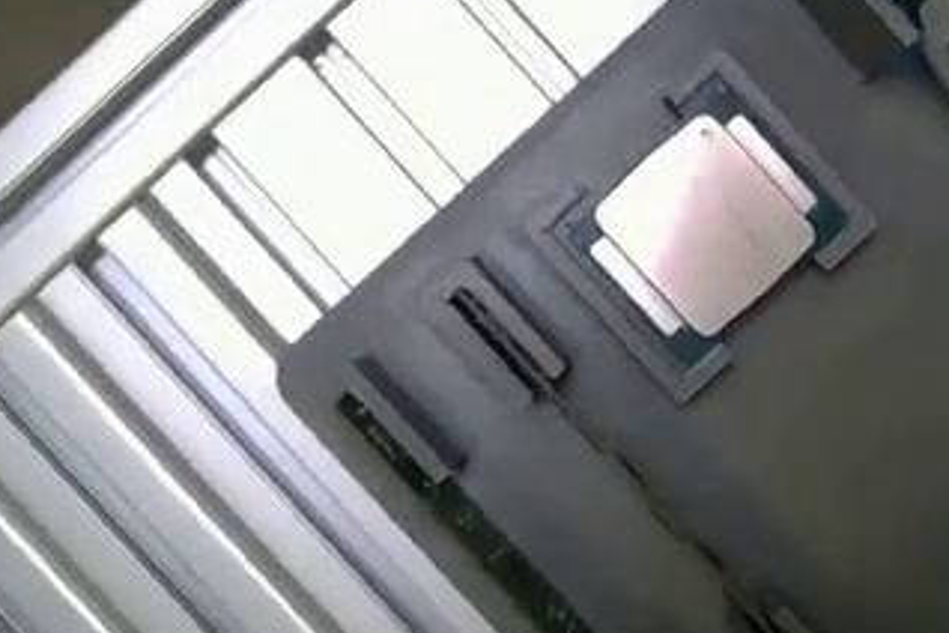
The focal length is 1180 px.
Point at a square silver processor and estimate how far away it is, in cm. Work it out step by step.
Location: (702, 216)
Edges: (649, 283), (778, 154)
Size in the image = sqrt((778 - 649)^2 + (283 - 154)^2) = 182 px
Physical size: about 4.3 cm
Distance = focal length * physical size / size in the image = 1180 * 4.3 / 182 = 27.9 cm
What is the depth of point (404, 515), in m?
0.297
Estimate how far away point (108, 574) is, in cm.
30.4
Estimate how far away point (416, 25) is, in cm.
29.9
